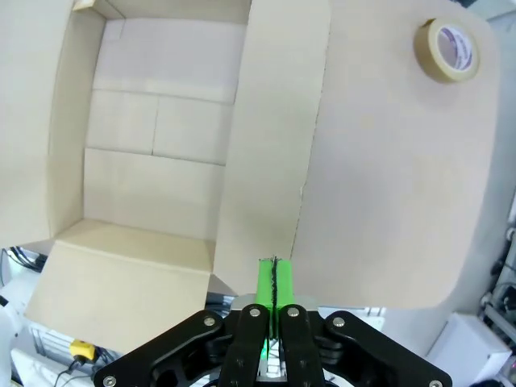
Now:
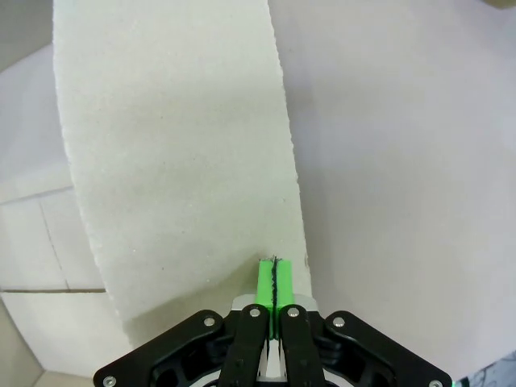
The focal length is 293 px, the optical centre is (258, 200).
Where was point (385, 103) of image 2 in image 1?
[353, 111]
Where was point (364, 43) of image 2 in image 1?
[352, 81]
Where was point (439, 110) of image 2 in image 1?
[379, 122]
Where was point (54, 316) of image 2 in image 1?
[128, 171]
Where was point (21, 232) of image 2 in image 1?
[134, 112]
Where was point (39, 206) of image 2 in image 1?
[159, 101]
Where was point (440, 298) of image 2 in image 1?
[360, 224]
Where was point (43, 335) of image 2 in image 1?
[106, 186]
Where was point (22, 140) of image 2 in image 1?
[162, 61]
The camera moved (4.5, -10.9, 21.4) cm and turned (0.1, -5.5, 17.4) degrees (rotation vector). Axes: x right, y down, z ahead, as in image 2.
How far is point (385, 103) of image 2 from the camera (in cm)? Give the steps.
Same point in image 1: (353, 111)
Lens distortion: too large to triangulate
Depth by eye ≈ 18.6 cm
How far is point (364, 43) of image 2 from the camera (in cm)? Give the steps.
Same point in image 1: (352, 81)
Lens distortion: too large to triangulate
Depth by eye ≈ 17.6 cm
